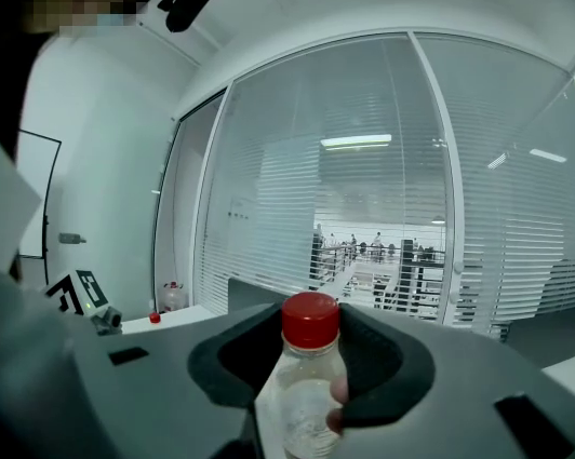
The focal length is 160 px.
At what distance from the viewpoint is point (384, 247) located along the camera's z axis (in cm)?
48.5

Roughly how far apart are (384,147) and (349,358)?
2.088 ft

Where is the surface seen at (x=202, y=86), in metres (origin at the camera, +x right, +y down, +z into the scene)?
(-0.932, -1.455, 1.285)

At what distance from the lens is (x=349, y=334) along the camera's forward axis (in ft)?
0.27

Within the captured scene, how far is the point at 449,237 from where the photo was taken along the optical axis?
1.189ft

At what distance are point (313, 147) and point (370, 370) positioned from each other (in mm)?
717

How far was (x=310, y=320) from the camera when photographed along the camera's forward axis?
0.289 feet

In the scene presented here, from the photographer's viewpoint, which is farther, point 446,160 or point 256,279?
point 256,279

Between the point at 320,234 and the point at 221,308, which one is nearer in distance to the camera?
the point at 320,234

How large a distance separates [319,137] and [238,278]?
2.536 ft

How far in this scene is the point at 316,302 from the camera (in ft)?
0.33

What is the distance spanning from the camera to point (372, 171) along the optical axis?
511 millimetres

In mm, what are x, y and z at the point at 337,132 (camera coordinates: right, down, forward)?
(197, -400, 582)

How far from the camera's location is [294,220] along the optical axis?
2.217ft

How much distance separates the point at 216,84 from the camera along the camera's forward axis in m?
1.13

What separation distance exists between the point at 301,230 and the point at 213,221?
0.57 m

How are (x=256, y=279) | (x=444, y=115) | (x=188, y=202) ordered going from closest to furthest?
1. (x=444, y=115)
2. (x=256, y=279)
3. (x=188, y=202)
